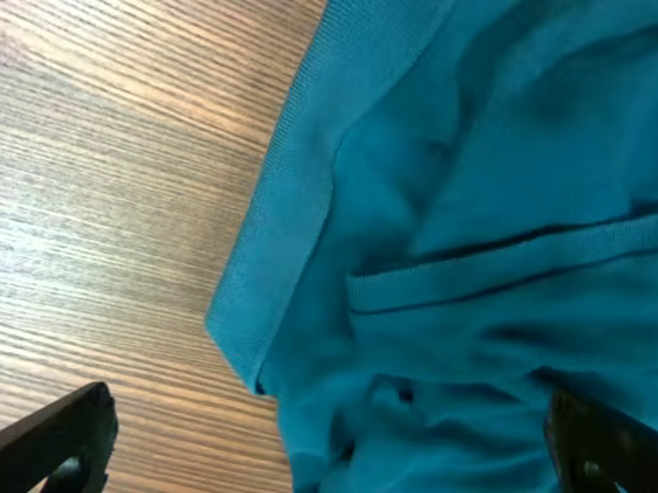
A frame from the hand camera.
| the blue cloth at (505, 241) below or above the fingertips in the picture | above |
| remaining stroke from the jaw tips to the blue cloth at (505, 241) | 11 cm |
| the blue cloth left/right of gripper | right |
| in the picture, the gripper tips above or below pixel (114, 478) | above |
